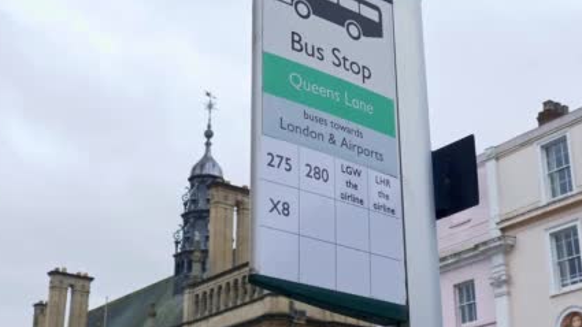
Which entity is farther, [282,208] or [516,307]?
[516,307]

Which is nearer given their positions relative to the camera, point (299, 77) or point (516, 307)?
point (299, 77)

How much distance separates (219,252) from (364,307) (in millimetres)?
30366

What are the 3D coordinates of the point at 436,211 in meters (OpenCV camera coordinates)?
(1.32, 0.44, 8.43)

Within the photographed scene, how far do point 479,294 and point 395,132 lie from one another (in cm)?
1793

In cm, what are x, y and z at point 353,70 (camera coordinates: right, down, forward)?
(56, -83, 822)

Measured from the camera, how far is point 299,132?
7.59 meters

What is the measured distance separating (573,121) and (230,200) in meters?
17.9

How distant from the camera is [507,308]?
961 inches

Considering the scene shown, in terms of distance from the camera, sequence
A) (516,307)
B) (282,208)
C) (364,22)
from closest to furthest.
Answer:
(282,208) < (364,22) < (516,307)

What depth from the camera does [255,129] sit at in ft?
24.1

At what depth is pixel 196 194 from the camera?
61.4 meters

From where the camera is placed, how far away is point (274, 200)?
719 centimetres

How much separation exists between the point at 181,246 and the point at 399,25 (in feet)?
170

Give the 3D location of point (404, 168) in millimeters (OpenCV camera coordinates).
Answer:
(1014, 49, 8264)

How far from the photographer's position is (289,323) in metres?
32.4

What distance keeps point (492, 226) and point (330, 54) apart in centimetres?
1829

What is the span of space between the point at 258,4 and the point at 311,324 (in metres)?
26.6

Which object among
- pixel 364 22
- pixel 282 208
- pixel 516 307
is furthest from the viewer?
pixel 516 307

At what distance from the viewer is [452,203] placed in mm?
8441

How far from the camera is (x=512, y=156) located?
25594 mm

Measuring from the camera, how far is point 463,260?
25626mm
